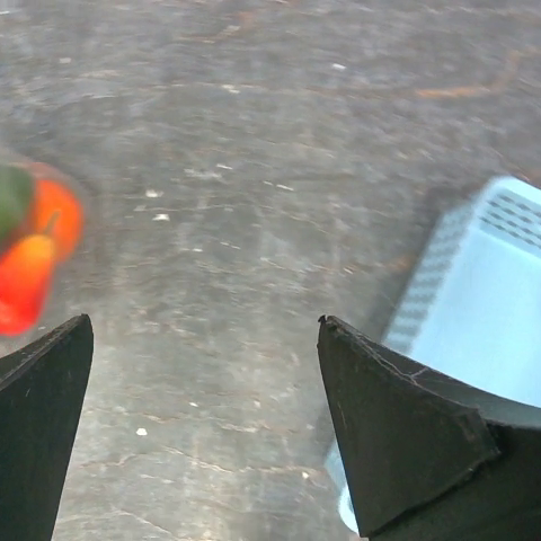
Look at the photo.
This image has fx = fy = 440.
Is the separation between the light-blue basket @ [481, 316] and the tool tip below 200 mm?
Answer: no
